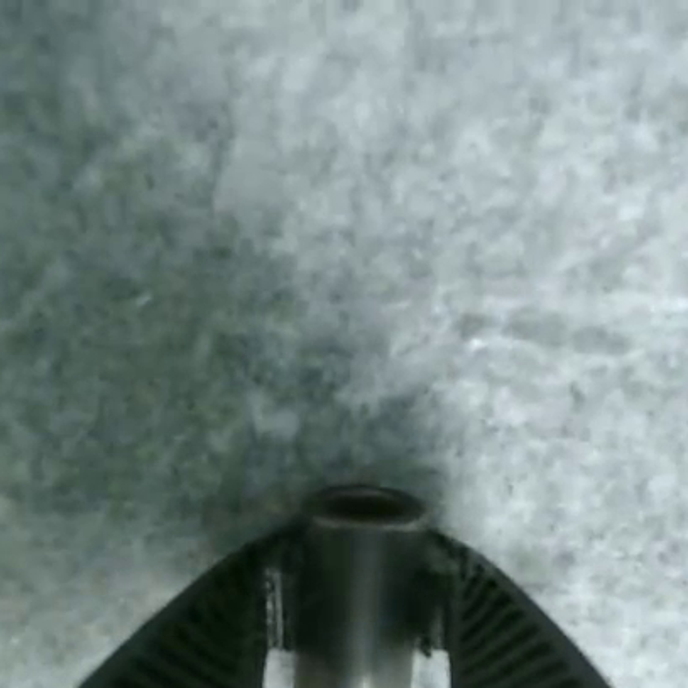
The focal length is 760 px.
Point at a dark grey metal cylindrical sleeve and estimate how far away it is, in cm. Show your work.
Location: (364, 533)
Endpoints: (298, 612), (418, 622)
Span in pixels = sqrt((418 - 298)**2 + (622 - 612)**2) = 120 px
True span ~ 1.7 cm
Distance = focal length * true span / span in pixels = 760 * 1.7 / 120 = 10.8 cm
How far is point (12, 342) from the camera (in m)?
0.110
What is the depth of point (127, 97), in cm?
10.8
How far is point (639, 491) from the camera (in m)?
0.120
